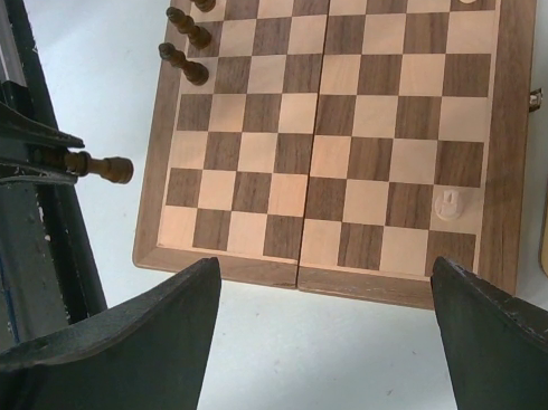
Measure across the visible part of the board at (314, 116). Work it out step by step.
Actual size ≈ 28.1 cm
Edge pixels: (155, 106), (524, 131)
Size in pixels = √((524 - 155)² + (131 - 106)²) = 370 px
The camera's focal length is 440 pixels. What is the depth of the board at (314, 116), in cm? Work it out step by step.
Depth = focal length × actual size / size in pixels = 440 × 28.1 / 370 = 33.4 cm
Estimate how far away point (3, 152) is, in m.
0.22
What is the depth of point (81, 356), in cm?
6.9
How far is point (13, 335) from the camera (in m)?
0.40
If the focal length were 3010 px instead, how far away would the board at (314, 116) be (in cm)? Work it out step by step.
Depth = focal length × actual size / size in pixels = 3010 × 28.1 / 370 = 228.6 cm
